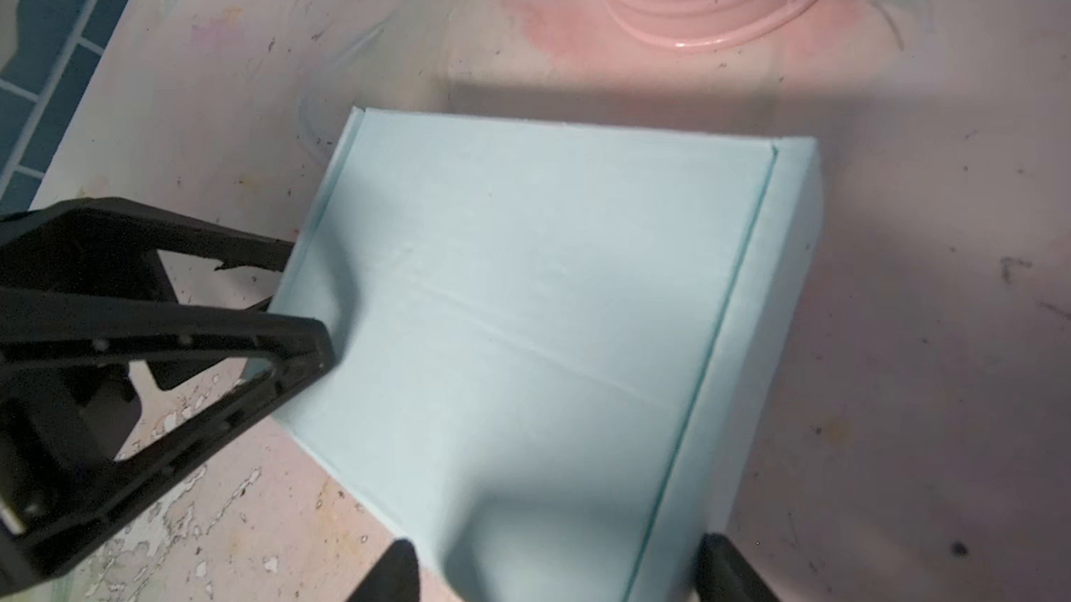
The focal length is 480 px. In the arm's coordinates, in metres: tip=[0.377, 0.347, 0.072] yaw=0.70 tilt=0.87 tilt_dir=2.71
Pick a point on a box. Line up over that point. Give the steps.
Box: pixel (542, 316)
Going straight down, the gripper lands at: (545, 562)
Gap right in the image ≈ -0.001 m
Gap up in the image ≈ 0.048 m
Image right, in the arm's axes = (cos(yaw), sin(yaw)) = (cos(0.70), sin(0.70)) = (0.765, 0.644)
Image up, in the arm's axes = (-sin(yaw), cos(yaw)) = (-0.644, 0.765)
Move = gap right × image right + gap up × image up = -0.001 × (0.765, 0.644) + 0.048 × (-0.644, 0.765) = (-0.032, 0.036) m
Target = tip + move = (0.377, 0.347) + (-0.032, 0.036) = (0.345, 0.383) m
Distance to move = √((-0.032)² + 0.036²) = 0.048 m
Lined up before the move (within 0.02 m)? 0.048 ≥ 0.02, so no
